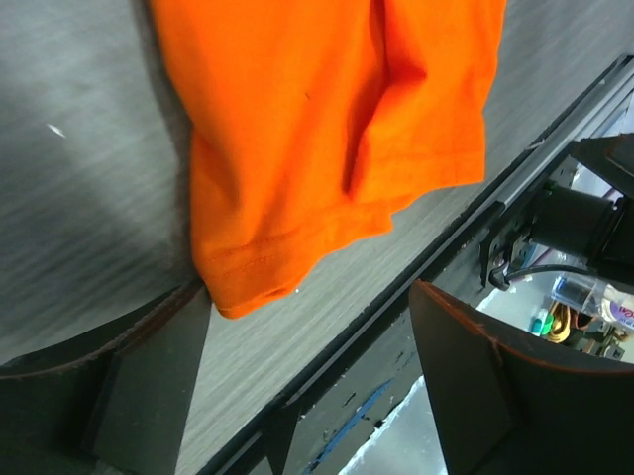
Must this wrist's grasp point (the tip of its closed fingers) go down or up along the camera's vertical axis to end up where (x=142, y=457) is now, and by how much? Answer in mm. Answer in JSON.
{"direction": "down", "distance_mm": 32}

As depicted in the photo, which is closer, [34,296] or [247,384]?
[34,296]

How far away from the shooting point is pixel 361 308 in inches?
9.78

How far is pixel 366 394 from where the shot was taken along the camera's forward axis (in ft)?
0.997

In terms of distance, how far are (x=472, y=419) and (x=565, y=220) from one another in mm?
342

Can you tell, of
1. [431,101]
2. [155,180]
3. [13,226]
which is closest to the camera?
[13,226]

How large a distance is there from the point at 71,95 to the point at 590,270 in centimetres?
41.1

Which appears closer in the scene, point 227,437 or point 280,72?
point 280,72

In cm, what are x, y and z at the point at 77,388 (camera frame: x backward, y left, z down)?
(-6.5, 4.0, 2.5)

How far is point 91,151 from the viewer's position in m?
0.109

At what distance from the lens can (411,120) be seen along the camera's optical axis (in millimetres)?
185

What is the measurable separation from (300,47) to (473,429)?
12.5 centimetres

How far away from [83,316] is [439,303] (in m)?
0.113

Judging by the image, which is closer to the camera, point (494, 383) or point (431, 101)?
point (494, 383)

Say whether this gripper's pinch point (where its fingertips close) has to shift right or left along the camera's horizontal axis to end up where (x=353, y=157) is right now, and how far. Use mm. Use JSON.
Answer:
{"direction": "right", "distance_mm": 19}

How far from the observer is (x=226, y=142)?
12.5 cm

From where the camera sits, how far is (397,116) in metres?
0.173

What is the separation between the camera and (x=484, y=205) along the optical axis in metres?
0.343

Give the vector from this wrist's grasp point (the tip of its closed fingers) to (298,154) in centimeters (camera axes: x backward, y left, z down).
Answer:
(-0.2, 0.4, -5.1)

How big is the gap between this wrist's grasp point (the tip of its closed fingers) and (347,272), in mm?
76

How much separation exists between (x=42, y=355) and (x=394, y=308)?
0.824ft

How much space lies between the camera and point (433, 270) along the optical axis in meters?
0.316

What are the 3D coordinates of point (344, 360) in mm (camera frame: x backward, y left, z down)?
(-274, -19, 86)

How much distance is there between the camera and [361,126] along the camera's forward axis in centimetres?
17.1

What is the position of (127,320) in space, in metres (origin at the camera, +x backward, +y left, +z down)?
(-0.099, 0.049, 0.021)

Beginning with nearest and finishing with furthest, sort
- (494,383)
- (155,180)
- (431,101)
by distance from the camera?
(494,383), (155,180), (431,101)

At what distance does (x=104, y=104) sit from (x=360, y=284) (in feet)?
0.552
